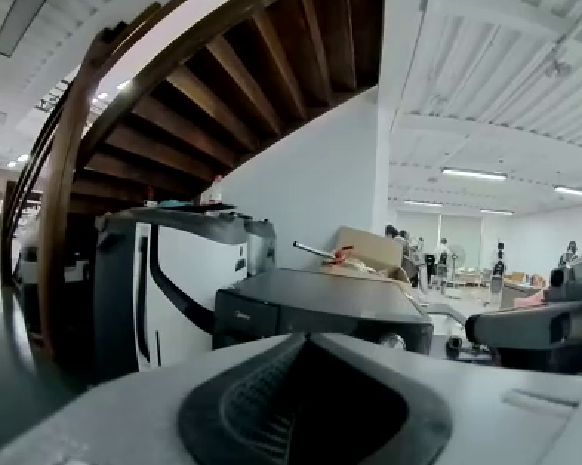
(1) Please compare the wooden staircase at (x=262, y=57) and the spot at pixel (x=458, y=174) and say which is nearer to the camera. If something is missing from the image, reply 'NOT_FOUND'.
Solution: The wooden staircase at (x=262, y=57).
